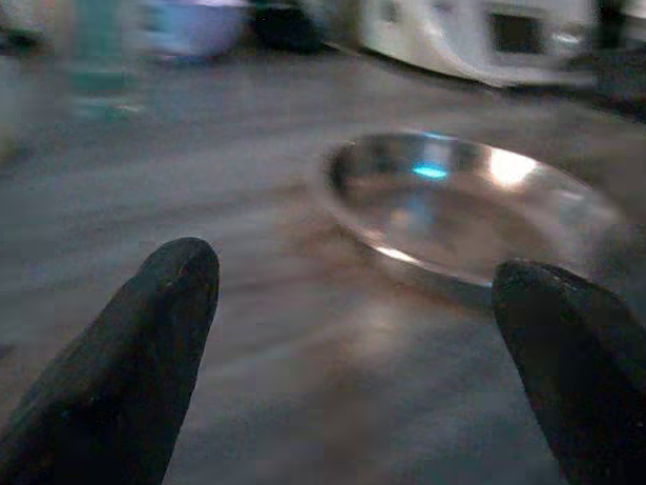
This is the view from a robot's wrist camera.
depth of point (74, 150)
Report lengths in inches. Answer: approx. 9.8 inches
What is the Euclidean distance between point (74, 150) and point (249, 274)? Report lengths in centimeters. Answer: approx. 15.7 centimeters
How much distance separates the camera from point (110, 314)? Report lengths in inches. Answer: approx. 2.7 inches
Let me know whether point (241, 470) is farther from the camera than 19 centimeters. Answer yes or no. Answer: no
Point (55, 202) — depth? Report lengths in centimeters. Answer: approx. 20.0 centimeters
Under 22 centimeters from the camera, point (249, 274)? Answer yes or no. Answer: yes
